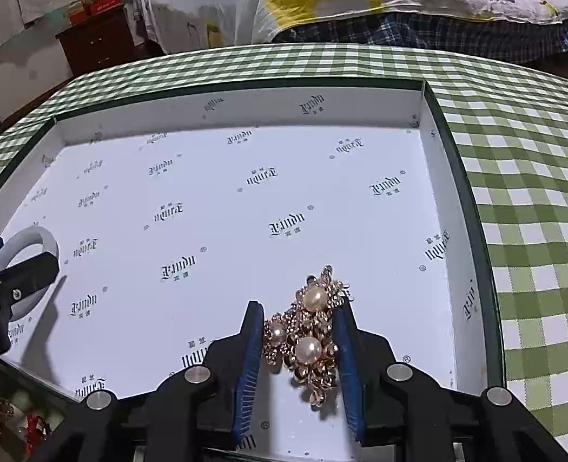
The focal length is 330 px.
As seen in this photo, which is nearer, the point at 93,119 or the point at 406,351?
the point at 406,351

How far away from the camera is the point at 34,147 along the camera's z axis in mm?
237

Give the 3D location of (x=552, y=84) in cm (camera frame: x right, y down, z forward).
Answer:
(33.9, -18.7, 28.7)

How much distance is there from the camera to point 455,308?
0.122 metres

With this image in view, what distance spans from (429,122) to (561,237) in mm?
107

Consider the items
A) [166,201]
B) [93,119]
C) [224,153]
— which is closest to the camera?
[166,201]

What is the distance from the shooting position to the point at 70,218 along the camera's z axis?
0.201 metres

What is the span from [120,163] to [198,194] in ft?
0.298

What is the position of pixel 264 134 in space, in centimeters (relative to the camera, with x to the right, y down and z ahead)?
(-1.4, -6.7, 22.5)

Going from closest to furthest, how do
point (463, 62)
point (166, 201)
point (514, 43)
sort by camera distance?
point (166, 201) < point (463, 62) < point (514, 43)

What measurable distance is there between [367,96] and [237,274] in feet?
0.468

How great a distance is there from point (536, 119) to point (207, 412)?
1.025ft

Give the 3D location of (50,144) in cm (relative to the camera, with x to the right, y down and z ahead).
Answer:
(-22.7, -8.2, 25.5)

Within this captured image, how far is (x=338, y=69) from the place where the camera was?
1.051 ft

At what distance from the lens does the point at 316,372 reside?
0.359ft

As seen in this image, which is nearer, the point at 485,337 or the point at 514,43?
the point at 485,337

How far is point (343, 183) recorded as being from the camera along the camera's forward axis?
0.600ft

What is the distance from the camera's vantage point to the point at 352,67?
324 mm

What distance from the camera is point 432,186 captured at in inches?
6.78

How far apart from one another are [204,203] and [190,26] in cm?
76.6

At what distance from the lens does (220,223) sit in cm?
17.6

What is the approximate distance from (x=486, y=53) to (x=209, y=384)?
92.5cm

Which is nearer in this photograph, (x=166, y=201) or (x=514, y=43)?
(x=166, y=201)
